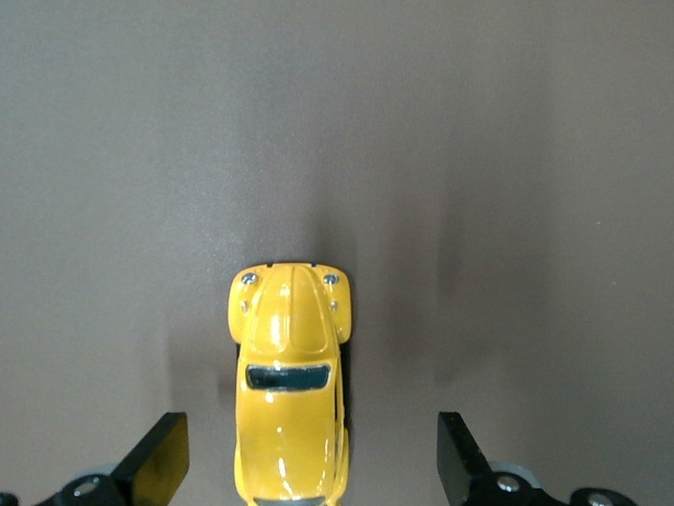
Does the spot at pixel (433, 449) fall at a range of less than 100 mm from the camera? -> No
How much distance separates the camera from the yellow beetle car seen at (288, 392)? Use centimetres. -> 14.9 cm
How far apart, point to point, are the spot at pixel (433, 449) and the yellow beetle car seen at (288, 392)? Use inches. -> 3.1 in
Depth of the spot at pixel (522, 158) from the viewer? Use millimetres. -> 176 mm
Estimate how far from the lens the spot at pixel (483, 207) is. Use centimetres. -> 17.7 cm
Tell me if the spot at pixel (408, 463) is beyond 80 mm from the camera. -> Yes
